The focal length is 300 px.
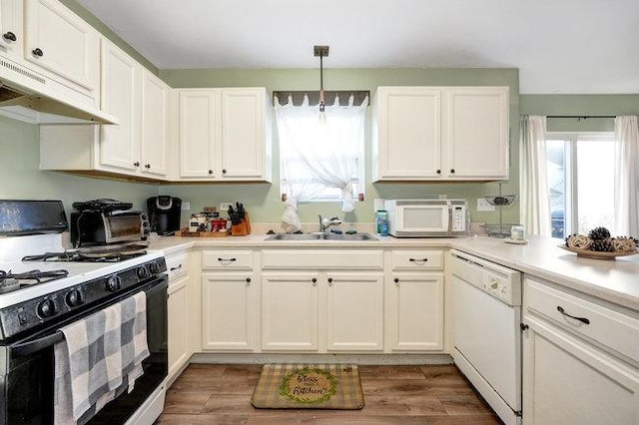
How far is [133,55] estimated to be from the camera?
250cm

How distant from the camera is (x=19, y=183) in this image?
1.56m

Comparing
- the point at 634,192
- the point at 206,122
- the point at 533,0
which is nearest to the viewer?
the point at 533,0

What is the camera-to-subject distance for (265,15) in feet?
6.72

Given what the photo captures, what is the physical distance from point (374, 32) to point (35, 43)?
201 cm

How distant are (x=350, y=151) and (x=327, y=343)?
5.53ft

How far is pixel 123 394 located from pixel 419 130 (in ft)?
8.30

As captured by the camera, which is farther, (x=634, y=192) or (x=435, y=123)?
(x=634, y=192)

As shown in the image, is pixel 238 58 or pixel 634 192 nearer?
pixel 238 58

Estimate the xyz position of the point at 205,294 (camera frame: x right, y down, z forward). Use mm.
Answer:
(-830, 598, 2145)

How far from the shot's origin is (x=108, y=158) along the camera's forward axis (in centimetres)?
176

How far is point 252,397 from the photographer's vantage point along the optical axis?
182cm

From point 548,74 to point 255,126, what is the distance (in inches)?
115

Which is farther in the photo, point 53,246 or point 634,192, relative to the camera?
point 634,192

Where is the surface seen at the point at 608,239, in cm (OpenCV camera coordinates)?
(133, 13, 136)

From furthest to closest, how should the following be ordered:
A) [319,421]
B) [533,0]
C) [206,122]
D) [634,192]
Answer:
1. [634,192]
2. [206,122]
3. [533,0]
4. [319,421]

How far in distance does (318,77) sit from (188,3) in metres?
1.20

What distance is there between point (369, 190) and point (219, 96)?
5.12 ft

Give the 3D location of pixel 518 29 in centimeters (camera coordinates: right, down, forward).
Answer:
(150, -138, 223)

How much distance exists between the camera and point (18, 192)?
1552mm

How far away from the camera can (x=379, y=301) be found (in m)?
2.14

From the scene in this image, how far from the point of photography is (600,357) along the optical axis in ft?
3.18

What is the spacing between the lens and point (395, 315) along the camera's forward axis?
7.03ft
